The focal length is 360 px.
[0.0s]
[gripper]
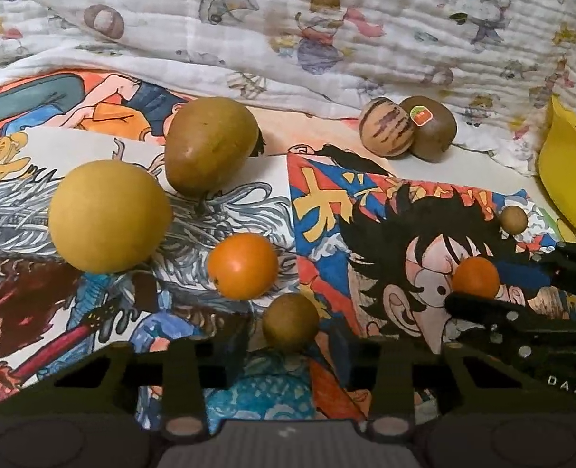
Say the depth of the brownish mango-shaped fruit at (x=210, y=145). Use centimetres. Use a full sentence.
The brownish mango-shaped fruit at (x=210, y=145) is at a depth of 19.4 centimetres.
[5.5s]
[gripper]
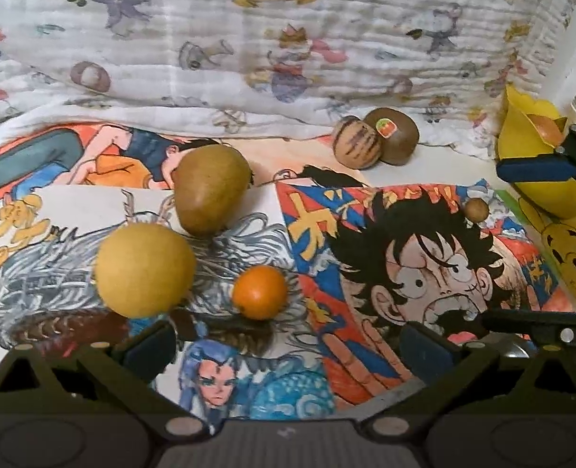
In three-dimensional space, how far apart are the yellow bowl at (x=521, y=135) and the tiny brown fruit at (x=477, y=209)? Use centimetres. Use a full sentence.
The actual distance between the yellow bowl at (x=521, y=135) and the tiny brown fruit at (x=477, y=209) is close to 14.4 centimetres.
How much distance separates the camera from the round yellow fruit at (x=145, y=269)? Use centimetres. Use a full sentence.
Along the camera's viewing axis, the round yellow fruit at (x=145, y=269) is 18.1 centimetres out.
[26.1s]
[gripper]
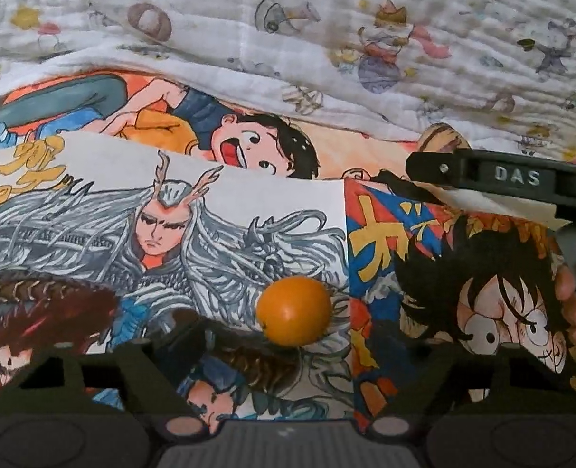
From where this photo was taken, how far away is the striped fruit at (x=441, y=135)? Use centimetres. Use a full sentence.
Measured from the camera, the striped fruit at (x=441, y=135) is 25.5 centimetres away.
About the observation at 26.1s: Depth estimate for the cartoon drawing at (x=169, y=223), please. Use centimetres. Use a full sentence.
The distance between the lens and the cartoon drawing at (x=169, y=223) is 19.6 centimetres.
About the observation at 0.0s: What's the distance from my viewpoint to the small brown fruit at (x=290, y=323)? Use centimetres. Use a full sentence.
The small brown fruit at (x=290, y=323) appears at a camera distance of 15.6 centimetres.
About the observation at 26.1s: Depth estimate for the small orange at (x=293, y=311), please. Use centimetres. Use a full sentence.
The camera is separated from the small orange at (x=293, y=311) by 15.3 centimetres.
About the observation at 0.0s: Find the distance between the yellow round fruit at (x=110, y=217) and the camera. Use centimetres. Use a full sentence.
Along the camera's viewing axis, the yellow round fruit at (x=110, y=217) is 14.2 centimetres out.
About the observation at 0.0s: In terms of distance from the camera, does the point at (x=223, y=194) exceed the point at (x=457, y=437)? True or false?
true
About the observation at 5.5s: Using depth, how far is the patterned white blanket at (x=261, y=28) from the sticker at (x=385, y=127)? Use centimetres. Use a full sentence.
In the real scene, the patterned white blanket at (x=261, y=28) and the sticker at (x=385, y=127) are separated by 16.0 centimetres, point to point.
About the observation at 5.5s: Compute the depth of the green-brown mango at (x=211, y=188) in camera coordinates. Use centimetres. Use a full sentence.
The estimated depth of the green-brown mango at (x=211, y=188) from the camera is 23.4 centimetres.
